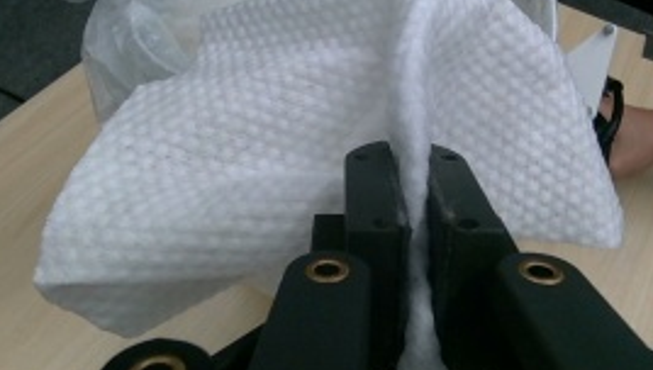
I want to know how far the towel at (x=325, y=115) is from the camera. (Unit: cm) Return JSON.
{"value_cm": 14.6}

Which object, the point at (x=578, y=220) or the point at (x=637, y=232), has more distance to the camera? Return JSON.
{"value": "point at (x=637, y=232)"}

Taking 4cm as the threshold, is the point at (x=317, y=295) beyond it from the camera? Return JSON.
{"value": true}

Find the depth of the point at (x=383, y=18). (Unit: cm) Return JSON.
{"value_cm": 14.3}

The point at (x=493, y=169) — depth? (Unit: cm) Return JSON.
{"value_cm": 14.9}

